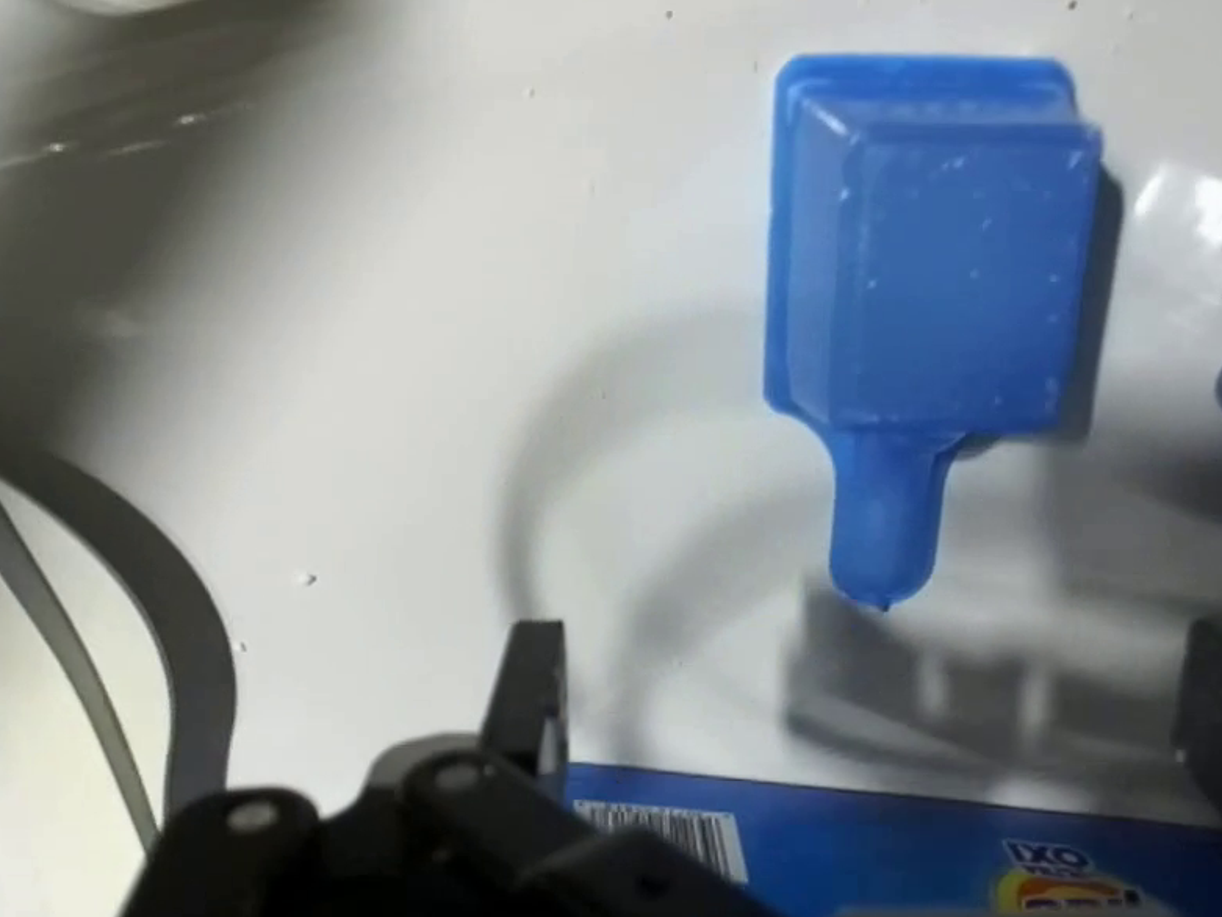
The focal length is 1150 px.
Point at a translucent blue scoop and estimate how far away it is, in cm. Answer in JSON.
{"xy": [939, 149], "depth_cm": 20.0}
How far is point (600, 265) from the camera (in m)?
0.250
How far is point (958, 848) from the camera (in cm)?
28.6
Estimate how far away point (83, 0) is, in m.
0.236
